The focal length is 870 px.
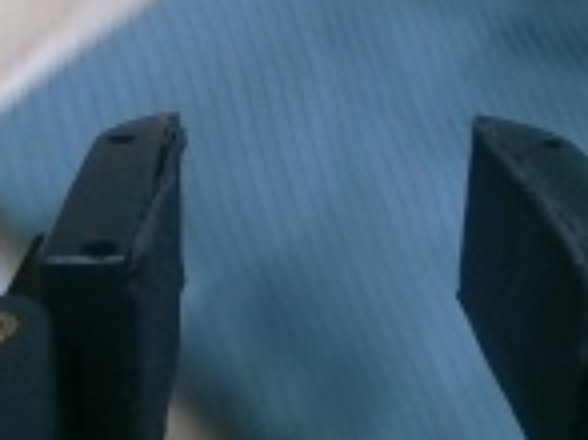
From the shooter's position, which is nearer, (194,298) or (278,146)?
(194,298)

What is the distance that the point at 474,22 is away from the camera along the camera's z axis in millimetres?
169

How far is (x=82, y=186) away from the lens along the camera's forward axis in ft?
0.273

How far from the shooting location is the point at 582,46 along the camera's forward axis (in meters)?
0.171

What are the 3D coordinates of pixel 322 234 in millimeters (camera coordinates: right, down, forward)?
(4, 2, 130)

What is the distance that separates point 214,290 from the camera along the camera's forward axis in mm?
121

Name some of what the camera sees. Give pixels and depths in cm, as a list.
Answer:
- cloth [434,62]: 16.3 cm

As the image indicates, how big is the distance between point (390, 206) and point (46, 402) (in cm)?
8.4

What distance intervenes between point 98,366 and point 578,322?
0.040 metres

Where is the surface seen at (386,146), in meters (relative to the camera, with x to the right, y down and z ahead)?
(0.015, -0.013, 0.146)

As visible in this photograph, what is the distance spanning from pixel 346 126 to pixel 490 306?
0.193 feet

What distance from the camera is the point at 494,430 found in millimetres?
116

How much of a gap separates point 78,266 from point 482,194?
4.6 cm

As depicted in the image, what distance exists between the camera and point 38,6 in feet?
0.512

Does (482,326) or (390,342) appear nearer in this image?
(482,326)

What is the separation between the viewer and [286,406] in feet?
0.419

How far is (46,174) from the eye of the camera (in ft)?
0.419

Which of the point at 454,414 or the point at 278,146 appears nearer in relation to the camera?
the point at 454,414
